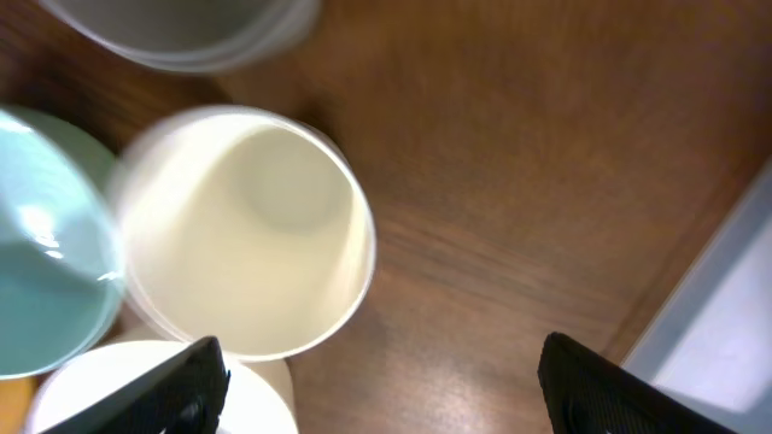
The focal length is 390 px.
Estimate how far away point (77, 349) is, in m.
0.17
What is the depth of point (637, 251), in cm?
22.0
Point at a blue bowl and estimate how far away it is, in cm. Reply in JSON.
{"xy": [60, 252], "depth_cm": 20.2}
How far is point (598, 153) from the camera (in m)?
0.20
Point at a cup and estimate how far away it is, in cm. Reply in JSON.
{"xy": [245, 216], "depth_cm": 19.3}
